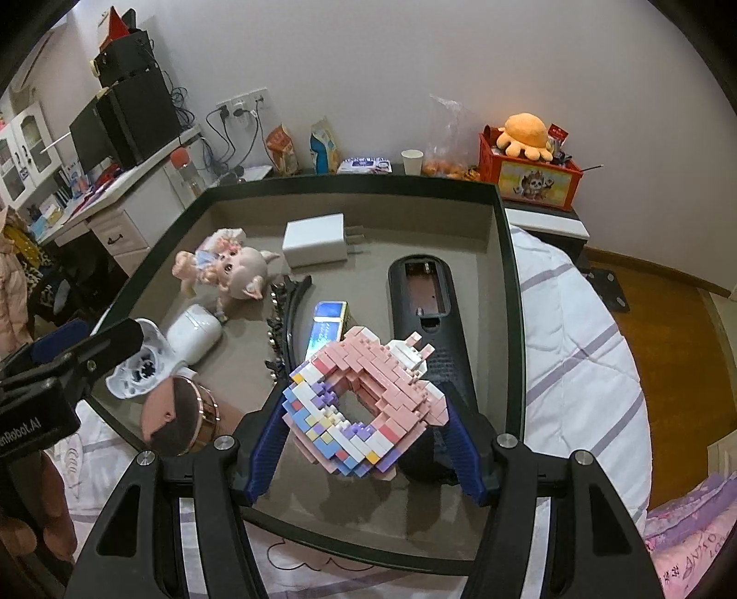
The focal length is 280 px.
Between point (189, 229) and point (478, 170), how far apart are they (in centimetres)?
97.9

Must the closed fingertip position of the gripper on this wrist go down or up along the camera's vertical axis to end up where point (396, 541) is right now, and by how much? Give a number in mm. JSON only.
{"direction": "down", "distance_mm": 78}

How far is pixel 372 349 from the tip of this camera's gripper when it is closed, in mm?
33

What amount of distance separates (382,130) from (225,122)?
0.65 m

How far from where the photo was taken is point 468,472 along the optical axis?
71mm

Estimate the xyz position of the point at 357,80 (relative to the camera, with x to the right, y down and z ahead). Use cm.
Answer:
(-1.9, -79.8, 72.0)

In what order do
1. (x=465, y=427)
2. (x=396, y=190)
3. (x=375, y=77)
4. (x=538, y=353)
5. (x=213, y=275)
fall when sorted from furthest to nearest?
(x=375, y=77), (x=396, y=190), (x=213, y=275), (x=538, y=353), (x=465, y=427)

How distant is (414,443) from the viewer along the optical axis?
0.427 feet

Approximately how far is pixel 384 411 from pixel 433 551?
0.303 feet

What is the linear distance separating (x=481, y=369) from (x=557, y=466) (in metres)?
0.10

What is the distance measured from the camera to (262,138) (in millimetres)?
937

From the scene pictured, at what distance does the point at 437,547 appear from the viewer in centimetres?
10.5

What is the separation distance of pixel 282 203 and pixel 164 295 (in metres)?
0.14

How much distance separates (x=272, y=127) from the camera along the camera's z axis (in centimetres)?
89.7

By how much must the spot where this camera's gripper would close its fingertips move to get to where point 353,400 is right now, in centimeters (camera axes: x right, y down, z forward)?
(-0.7, 1.2, 3.1)

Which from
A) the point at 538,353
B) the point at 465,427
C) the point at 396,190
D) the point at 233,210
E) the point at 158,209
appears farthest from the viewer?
the point at 158,209

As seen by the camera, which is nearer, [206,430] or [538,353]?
[206,430]

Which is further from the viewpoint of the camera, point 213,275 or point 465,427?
point 213,275

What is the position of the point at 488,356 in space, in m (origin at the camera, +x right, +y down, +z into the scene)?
(0.076, 0.025, 0.159)

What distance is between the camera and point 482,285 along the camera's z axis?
0.640 ft

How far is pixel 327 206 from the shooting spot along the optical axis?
9.30 inches

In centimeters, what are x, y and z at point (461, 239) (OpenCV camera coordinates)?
(8.1, -6.3, 22.1)

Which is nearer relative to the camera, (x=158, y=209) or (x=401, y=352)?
(x=401, y=352)

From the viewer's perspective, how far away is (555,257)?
208 millimetres

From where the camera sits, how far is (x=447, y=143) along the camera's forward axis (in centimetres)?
78.9

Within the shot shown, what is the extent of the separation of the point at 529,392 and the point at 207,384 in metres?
0.21

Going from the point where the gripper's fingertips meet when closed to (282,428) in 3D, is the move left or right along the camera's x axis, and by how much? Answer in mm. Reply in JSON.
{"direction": "left", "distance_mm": 31}
